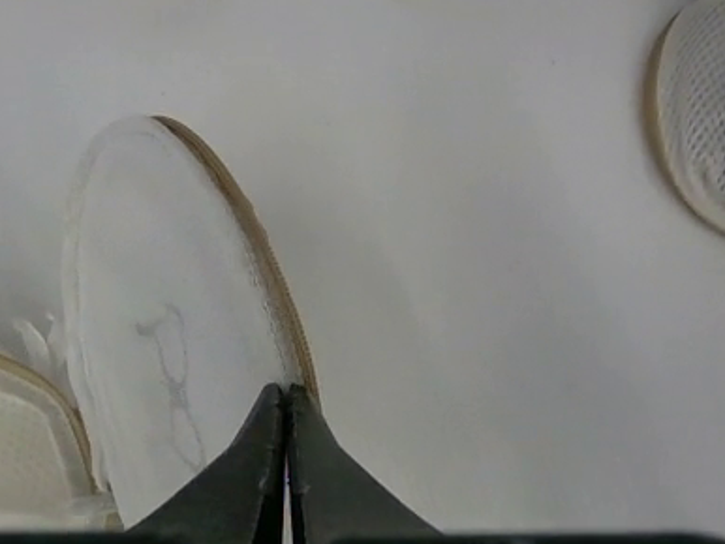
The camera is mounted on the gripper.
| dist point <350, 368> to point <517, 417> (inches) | 3.2 |
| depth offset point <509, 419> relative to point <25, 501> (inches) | 2.7 |
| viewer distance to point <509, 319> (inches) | 14.1 |
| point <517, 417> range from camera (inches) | 13.5 |
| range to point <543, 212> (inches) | 14.8 |
